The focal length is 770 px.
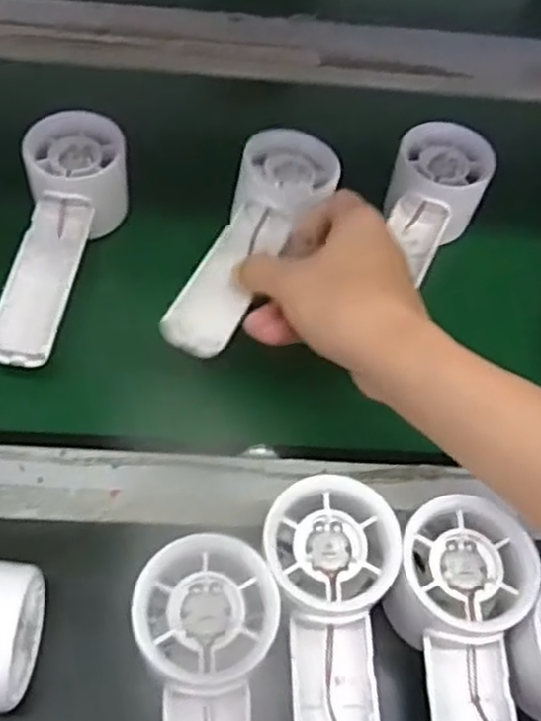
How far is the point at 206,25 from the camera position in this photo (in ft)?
1.98

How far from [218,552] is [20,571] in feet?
0.27

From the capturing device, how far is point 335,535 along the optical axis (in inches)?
13.16

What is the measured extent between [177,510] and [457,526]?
0.13m

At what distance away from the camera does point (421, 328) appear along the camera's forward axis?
31.4cm

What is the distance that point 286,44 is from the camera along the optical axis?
0.59 meters

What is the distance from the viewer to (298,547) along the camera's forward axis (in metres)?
0.33

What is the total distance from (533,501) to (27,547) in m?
0.24

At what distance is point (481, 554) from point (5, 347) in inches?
9.93

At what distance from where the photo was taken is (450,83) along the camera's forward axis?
1.909 feet

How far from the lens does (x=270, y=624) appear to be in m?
0.31

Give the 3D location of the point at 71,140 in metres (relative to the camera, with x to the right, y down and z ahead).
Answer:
(-0.121, -0.133, 0.456)

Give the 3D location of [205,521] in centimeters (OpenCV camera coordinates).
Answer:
(-3.3, 7.9, 38.2)

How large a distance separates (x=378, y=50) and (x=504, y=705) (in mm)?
474

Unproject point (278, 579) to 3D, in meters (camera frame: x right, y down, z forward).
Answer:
(0.003, 0.089, 0.316)

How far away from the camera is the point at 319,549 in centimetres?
32.9

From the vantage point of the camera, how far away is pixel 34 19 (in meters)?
0.60

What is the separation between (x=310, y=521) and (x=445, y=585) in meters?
0.06
